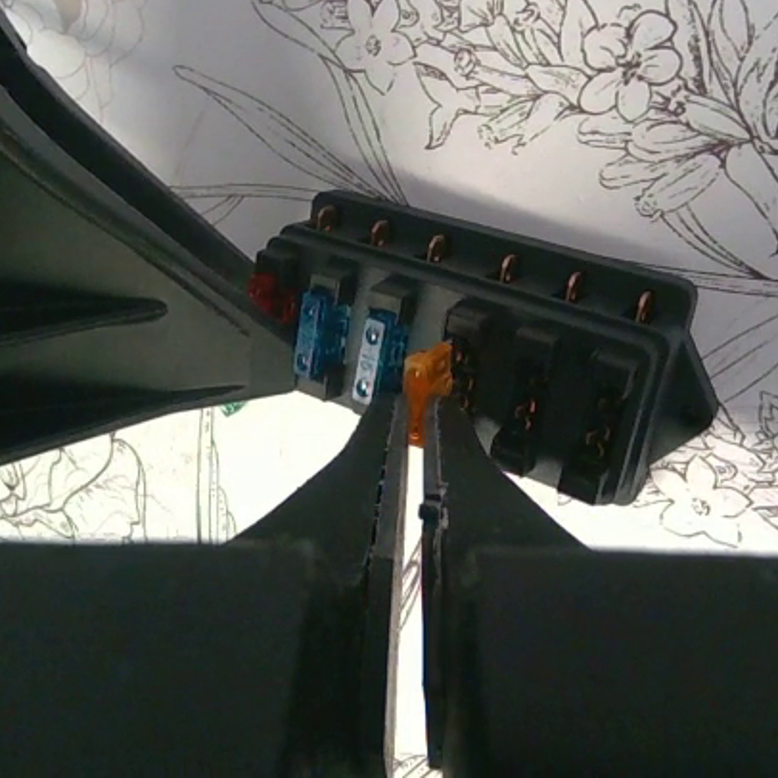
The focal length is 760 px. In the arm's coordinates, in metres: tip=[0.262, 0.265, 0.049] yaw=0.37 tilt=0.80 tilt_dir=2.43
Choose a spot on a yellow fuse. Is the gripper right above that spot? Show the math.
Yellow fuse: pixel (428, 366)
Spot straight below the gripper: (478, 365)
Error right in the picture ~ 0.007 m, ignoring height (the point only appears left of the landing spot because of the viewpoint)
Error up in the picture ~ 0.010 m
Picture right, in the arm's axes = (cos(yaw), sin(yaw)) = (cos(0.37), sin(0.37)) = (0.932, 0.362)
Picture up, in the arm's axes = (-sin(yaw), cos(yaw)) = (-0.362, 0.932)
Move = error right * picture right + error up * picture up = 0.007 * (0.932, 0.362) + 0.010 * (-0.362, 0.932) = (0.003, 0.012) m
Target = tip + move = (0.262, 0.265) + (0.003, 0.012) = (0.265, 0.277) m
Distance to move = sqrt(0.003**2 + 0.012**2) = 0.012 m
Lined up (within 0.02 m)? 0.012 < 0.02, so yes
